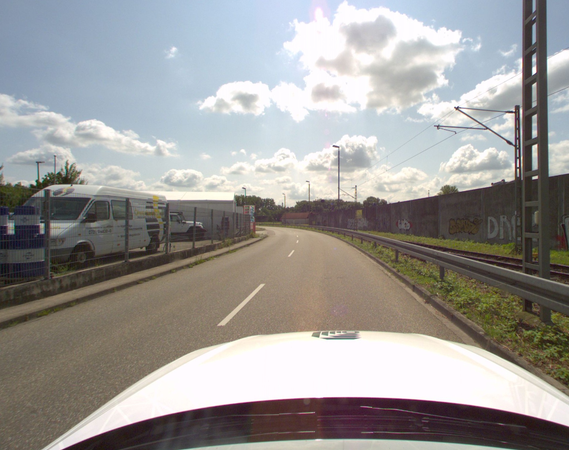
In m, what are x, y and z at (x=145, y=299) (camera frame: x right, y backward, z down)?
(-2.76, -6.54, 1.49)

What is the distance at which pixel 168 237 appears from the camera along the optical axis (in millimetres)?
11964

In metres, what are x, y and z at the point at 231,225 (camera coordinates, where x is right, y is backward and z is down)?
(-3.48, -21.25, 0.06)

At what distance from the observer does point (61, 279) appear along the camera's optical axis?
24.0ft

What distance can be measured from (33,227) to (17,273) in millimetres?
959

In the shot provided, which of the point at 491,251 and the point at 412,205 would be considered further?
the point at 412,205

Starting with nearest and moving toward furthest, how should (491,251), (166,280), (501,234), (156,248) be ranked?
(166,280)
(156,248)
(491,251)
(501,234)

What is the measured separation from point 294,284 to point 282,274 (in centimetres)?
130

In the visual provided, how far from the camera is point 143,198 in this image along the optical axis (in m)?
12.5

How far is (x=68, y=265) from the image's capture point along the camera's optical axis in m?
7.75

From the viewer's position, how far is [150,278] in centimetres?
912

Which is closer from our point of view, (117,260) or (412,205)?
(117,260)

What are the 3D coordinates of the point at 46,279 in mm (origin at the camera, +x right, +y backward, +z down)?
(-4855, -7028, 1119)

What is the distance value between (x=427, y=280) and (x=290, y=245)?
41.5 ft

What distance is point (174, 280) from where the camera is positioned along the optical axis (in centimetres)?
836

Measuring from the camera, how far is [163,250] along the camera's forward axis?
11.9 metres

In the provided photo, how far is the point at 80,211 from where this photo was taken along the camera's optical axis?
8.08 m

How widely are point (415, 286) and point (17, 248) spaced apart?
8380 millimetres

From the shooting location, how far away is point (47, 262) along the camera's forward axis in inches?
281

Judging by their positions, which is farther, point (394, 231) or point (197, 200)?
point (394, 231)

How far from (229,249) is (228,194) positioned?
973 centimetres

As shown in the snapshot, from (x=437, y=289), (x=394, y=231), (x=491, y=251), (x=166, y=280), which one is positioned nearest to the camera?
(x=437, y=289)

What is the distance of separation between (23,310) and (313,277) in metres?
5.57
